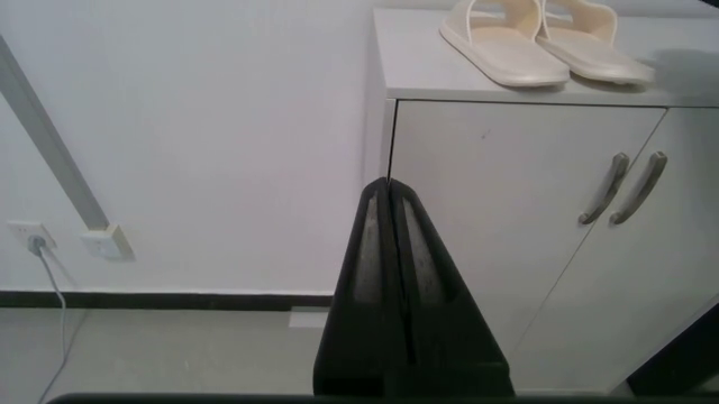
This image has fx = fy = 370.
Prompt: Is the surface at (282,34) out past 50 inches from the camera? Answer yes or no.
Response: no

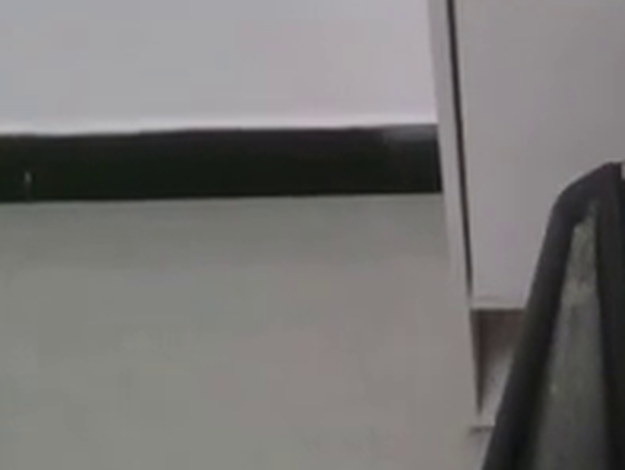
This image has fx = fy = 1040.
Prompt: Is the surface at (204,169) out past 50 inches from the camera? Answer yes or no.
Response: no

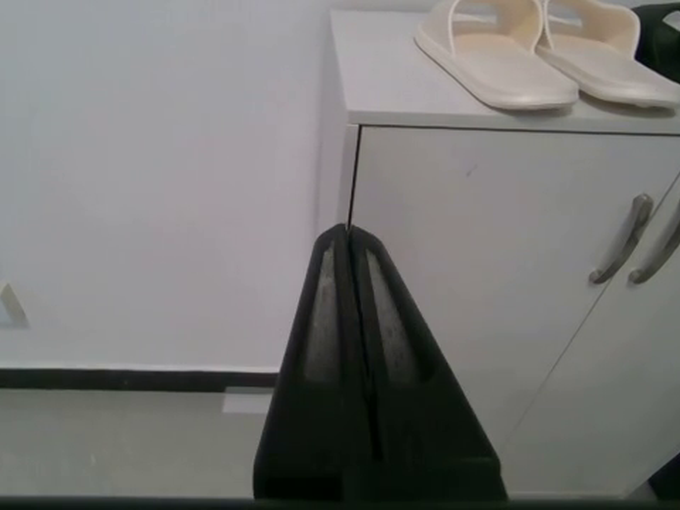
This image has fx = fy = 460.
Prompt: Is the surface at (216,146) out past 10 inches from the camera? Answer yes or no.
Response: yes

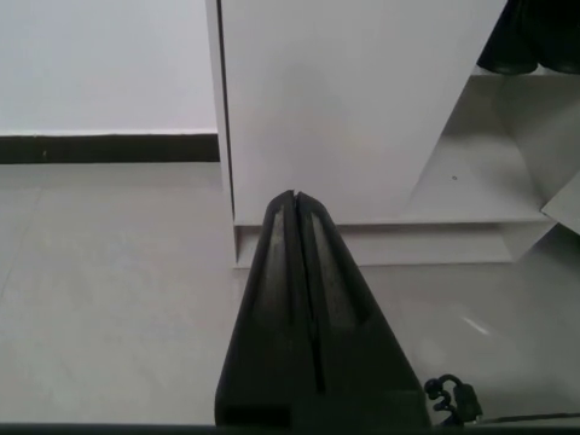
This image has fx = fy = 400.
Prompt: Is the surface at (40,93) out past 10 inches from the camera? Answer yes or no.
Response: yes

